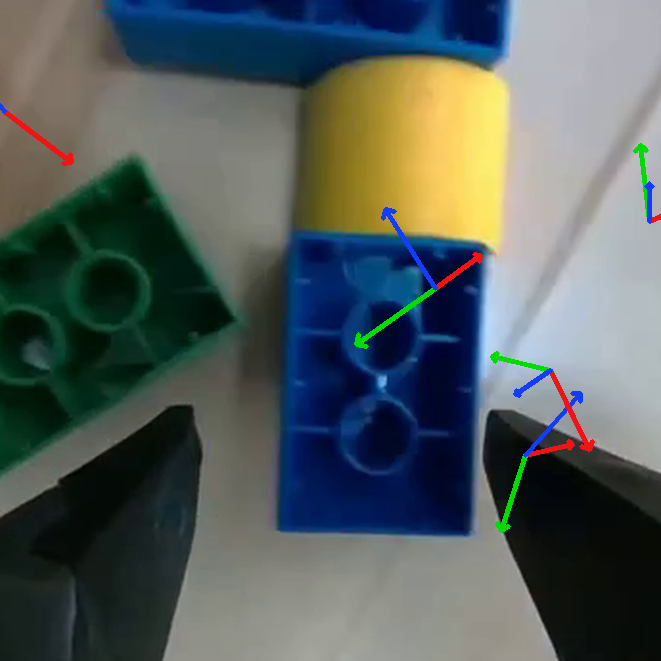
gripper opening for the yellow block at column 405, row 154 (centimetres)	3.7
